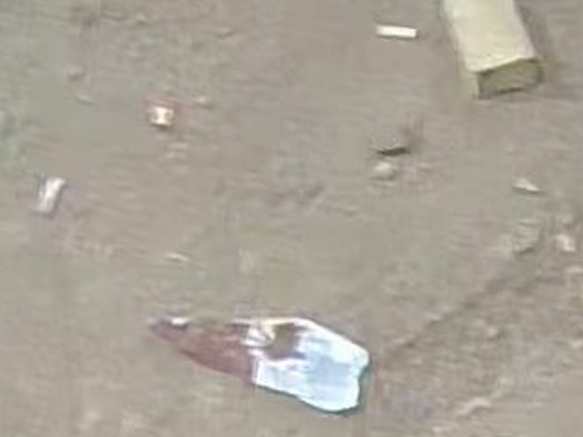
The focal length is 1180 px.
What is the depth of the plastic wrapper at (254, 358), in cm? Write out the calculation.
Edge pixels: (154, 322), (359, 402)
Physical size ≈ 14.4 cm
Size in the image = sqrt((359 - 154)^2 + (402 - 322)^2) = 220 px
Depth = focal length * physical size / size in the image = 1180 * 14.4 / 220 = 77.2 cm
